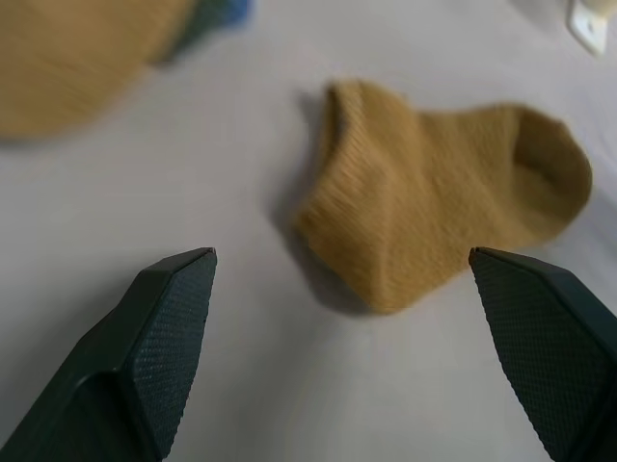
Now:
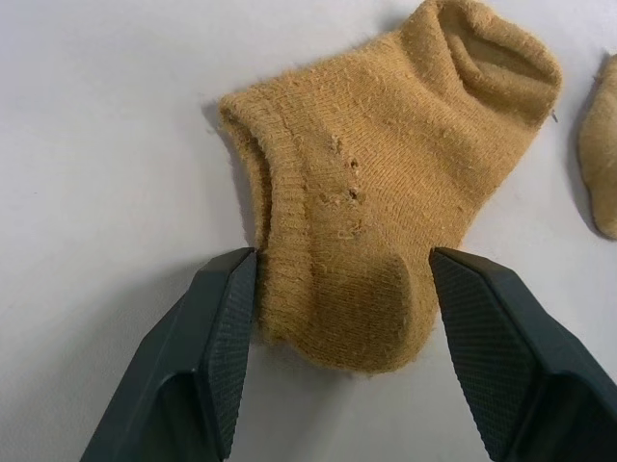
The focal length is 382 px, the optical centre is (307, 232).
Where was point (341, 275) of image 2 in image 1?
moved
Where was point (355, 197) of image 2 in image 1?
moved
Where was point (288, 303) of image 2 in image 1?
moved
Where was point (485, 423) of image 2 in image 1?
on the gripper
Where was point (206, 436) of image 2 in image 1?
on the gripper
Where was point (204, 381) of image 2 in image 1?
on the gripper
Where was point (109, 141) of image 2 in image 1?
out of view
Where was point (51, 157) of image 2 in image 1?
out of view
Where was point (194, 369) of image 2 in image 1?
on the gripper
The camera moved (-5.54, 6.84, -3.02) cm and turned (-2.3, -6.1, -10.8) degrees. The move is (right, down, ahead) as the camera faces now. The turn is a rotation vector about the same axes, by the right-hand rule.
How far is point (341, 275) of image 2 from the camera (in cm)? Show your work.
Match in image 1: it moved, so can't triangulate
Estimated depth ≈ 10.3 cm
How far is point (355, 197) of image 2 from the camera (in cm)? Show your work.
Match in image 1: it moved, so can't triangulate
Estimated depth ≈ 11.2 cm
